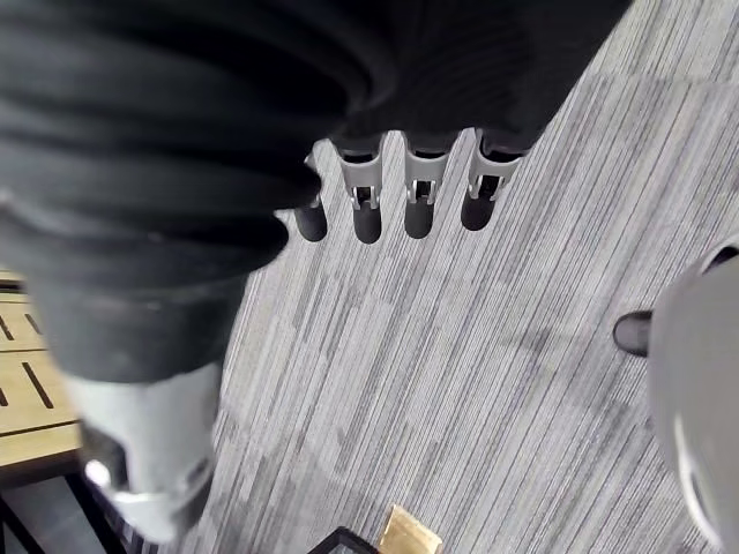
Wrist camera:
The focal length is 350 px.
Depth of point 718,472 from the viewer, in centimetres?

12.2cm

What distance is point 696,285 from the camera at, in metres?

0.153m

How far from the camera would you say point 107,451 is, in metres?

0.068m

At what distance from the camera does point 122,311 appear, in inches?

2.2in

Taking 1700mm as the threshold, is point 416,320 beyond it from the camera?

no

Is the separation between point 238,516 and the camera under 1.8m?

yes

